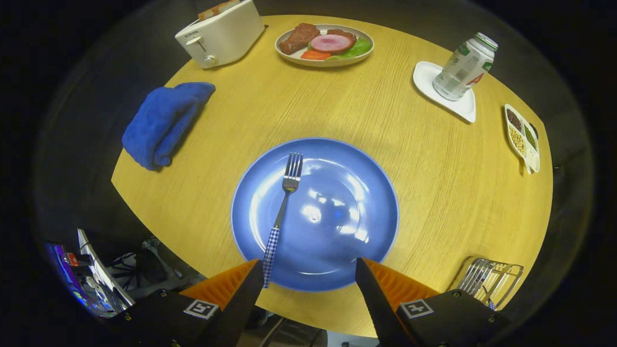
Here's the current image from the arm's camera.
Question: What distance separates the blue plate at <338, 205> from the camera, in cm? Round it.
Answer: It's about 23 centimetres away.

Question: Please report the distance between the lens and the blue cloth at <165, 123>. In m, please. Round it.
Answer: Maybe 0.24 metres.

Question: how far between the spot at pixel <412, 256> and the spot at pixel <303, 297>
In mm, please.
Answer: About 163 millimetres.

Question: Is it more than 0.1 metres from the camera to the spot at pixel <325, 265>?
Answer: yes

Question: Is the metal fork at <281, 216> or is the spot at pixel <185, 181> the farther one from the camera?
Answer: the spot at pixel <185, 181>

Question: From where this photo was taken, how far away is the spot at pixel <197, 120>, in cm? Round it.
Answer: It's roughly 31 centimetres from the lens.

